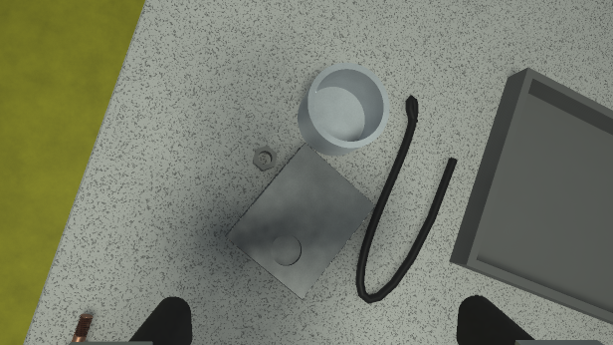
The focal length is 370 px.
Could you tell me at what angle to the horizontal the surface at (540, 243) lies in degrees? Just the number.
0
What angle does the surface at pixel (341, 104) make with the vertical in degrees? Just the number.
90
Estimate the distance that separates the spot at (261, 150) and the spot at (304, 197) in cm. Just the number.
5
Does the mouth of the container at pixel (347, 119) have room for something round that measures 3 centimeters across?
Yes.
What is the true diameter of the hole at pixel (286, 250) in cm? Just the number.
2
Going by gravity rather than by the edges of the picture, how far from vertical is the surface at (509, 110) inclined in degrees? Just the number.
1
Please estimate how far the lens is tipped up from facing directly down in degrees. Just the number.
15
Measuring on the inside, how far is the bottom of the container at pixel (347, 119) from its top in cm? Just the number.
3
